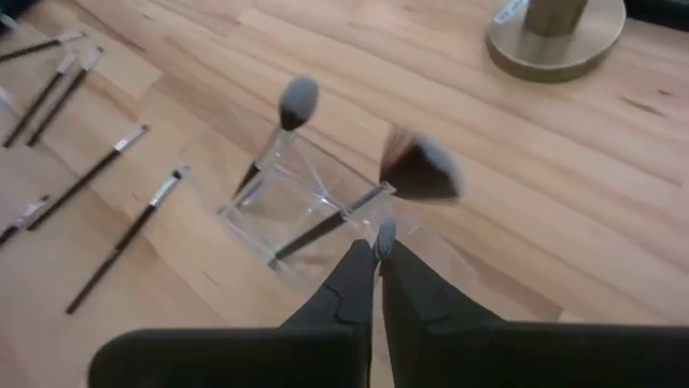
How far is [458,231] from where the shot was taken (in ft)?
0.80

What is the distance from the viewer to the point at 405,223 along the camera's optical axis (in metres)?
0.25

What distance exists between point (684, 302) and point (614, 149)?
0.346ft

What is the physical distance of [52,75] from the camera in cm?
41.3

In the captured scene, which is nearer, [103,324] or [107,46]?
[103,324]

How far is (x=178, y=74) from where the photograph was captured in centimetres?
37.0

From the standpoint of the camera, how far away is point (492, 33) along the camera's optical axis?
0.29 meters

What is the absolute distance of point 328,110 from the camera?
12.24 inches

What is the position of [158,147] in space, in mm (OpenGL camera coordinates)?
(-174, 47, -332)

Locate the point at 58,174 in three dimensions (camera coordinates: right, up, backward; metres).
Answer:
(-0.280, 0.023, -0.343)

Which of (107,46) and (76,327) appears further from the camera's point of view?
(107,46)

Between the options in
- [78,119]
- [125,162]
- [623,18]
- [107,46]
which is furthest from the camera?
[107,46]

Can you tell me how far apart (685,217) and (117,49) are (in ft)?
1.81

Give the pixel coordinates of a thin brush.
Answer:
(383, 236)

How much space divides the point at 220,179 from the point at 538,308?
0.26 m

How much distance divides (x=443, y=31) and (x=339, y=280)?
31.6 cm

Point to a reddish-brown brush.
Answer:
(419, 171)

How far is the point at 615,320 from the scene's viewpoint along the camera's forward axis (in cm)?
20.4

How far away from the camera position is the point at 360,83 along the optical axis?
317 mm
